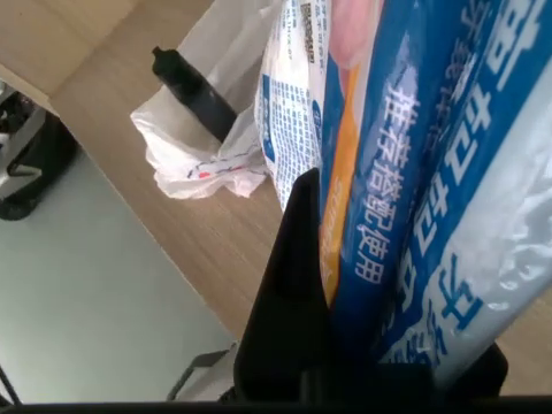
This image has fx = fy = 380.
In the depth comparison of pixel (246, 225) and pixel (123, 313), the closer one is pixel (246, 225).
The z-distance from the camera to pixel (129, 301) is 4.5 ft.
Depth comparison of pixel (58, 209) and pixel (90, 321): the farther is pixel (58, 209).
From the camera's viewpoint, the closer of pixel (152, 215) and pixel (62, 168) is pixel (152, 215).
